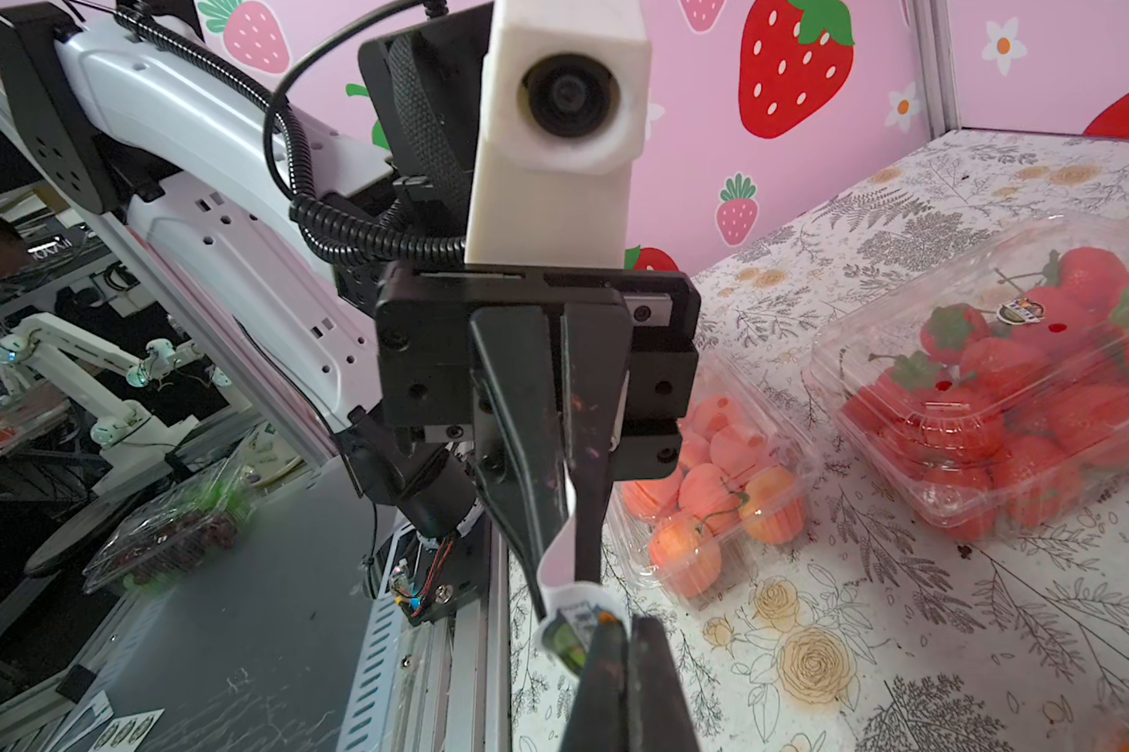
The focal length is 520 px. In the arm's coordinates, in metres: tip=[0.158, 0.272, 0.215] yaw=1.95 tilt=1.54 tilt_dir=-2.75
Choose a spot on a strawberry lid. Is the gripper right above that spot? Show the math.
Strawberry lid: at (1016, 311)
Going straight down, the gripper lands: below the image
Gap right in the image ≈ 0.189 m
Gap up in the image ≈ 0.208 m
Image right, in the arm's axes = (cos(yaw), sin(yaw)) = (cos(1.95), sin(1.95)) = (-0.370, 0.929)
Image up, in the arm's axes = (-sin(yaw), cos(yaw)) = (-0.929, -0.370)
Move = gap right × image right + gap up × image up = 0.189 × (-0.370, 0.929) + 0.208 × (-0.929, -0.370) = (-0.263, 0.099) m
New position = tip + move = (0.158, 0.272) + (-0.263, 0.099) = (-0.105, 0.371) m
Distance to move = √((-0.263)² + 0.099²) = 0.281 m
Lined up (within 0.02 m)? 0.281 ≥ 0.02, so no
